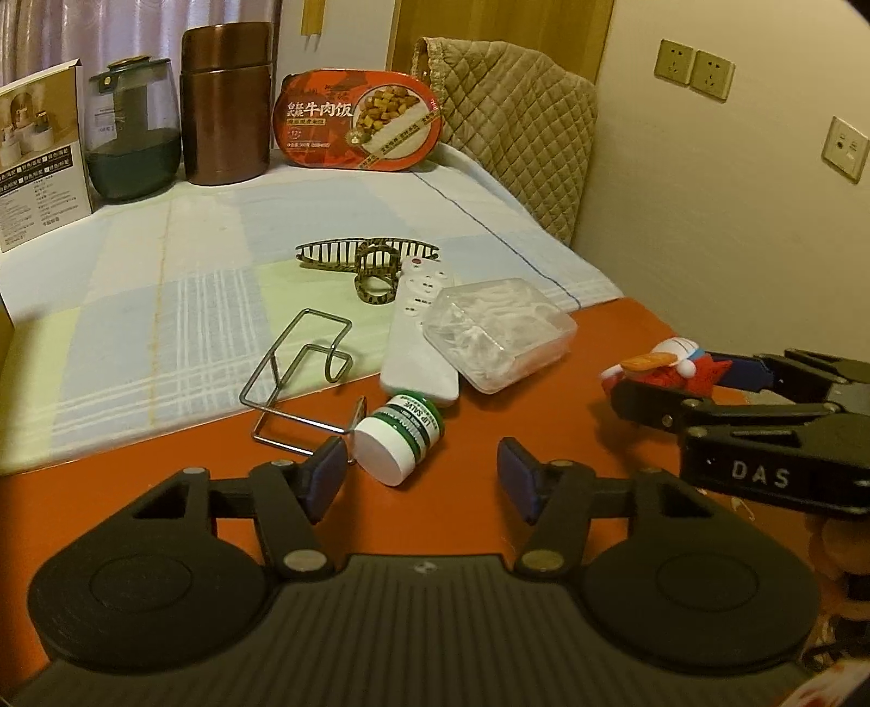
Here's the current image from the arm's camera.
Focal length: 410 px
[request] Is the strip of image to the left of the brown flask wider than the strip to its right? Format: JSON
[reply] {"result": "no"}
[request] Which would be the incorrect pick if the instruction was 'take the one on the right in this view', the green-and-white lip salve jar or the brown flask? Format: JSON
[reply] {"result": "the brown flask"}
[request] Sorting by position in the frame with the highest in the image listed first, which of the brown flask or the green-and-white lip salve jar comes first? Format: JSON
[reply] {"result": "the brown flask"}
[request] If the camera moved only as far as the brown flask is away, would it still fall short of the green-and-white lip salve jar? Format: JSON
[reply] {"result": "no"}
